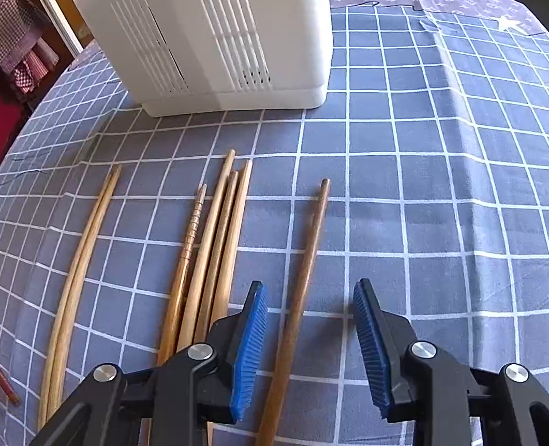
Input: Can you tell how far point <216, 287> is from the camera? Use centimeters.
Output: Maybe 14.1 centimeters.
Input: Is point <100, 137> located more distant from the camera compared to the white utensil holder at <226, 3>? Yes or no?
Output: Yes.
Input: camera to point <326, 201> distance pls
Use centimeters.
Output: I'd estimate 14.9 centimeters.
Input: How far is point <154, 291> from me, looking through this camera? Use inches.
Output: Approximately 5.9 inches.
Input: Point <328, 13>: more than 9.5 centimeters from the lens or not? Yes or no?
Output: Yes.
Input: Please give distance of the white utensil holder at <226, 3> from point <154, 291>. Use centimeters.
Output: 14.3 centimeters or so.
